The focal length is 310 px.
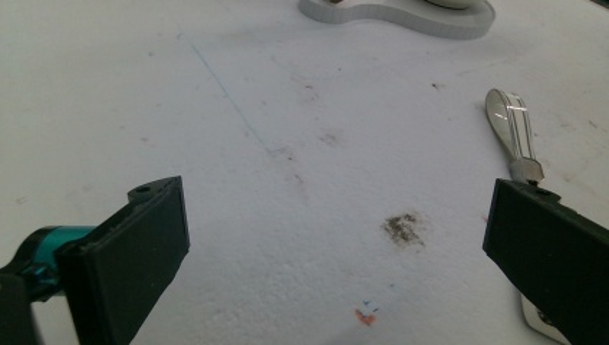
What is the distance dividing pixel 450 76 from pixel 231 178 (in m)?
0.231

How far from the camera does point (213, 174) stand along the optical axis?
0.579ft

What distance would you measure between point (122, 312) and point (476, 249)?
0.174 metres

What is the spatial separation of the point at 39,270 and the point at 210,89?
17.6 cm

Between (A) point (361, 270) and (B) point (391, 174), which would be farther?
(B) point (391, 174)

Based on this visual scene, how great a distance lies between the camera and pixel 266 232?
15.9 cm

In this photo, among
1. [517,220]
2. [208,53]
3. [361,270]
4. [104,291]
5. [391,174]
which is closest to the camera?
[104,291]

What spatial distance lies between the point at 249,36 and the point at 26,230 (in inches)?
8.42

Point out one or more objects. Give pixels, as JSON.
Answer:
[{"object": "clear tag", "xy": [512, 130]}]

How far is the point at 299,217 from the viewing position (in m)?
0.168

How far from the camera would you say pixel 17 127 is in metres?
0.174

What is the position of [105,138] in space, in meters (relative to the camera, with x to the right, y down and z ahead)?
(-0.115, -0.020, 0.180)

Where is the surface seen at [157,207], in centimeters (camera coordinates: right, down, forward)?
(-3.6, 0.9, 7.7)

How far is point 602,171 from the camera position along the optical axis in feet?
0.778

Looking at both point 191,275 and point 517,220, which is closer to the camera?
point 517,220

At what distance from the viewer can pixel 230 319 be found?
0.131 m

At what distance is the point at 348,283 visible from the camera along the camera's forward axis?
0.149 metres

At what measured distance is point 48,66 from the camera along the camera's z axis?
0.209 metres
